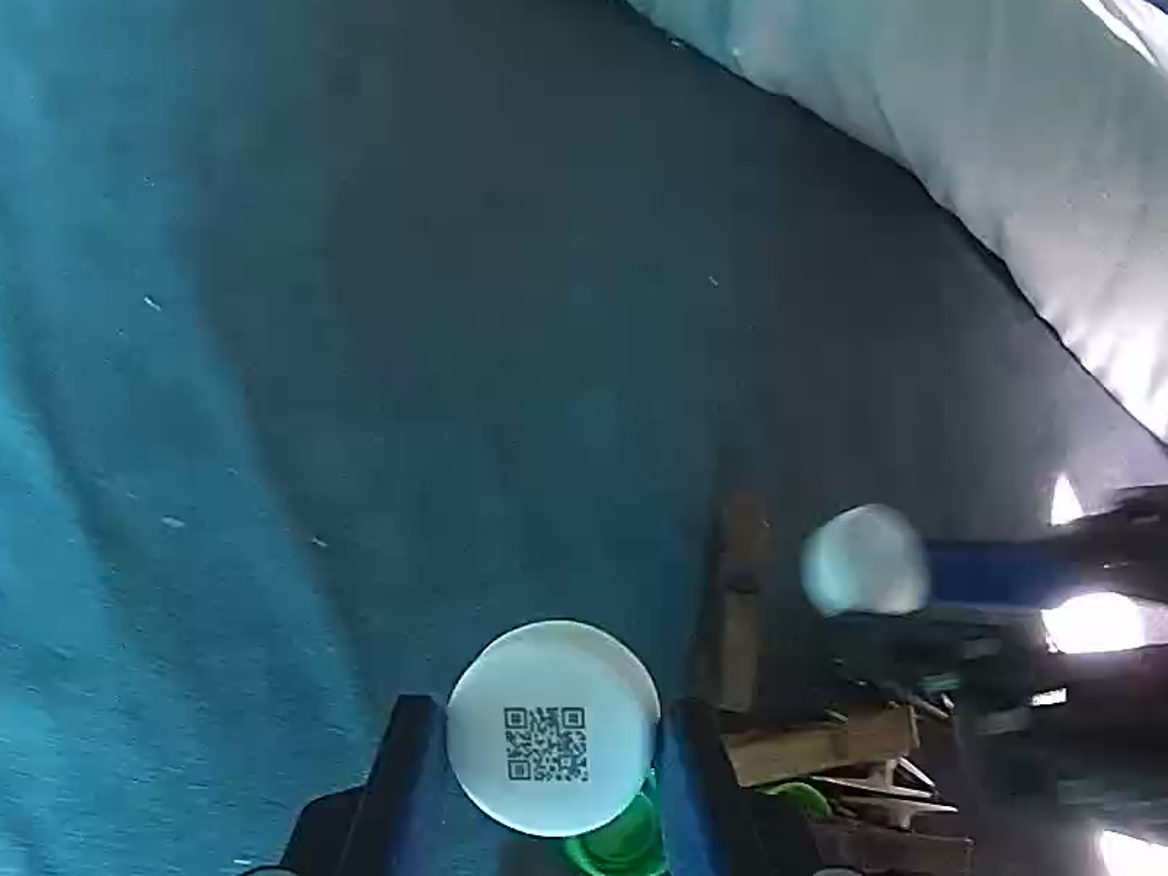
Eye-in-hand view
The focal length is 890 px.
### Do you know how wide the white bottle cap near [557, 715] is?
3.0 centimetres

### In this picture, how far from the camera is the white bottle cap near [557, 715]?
11.6 centimetres

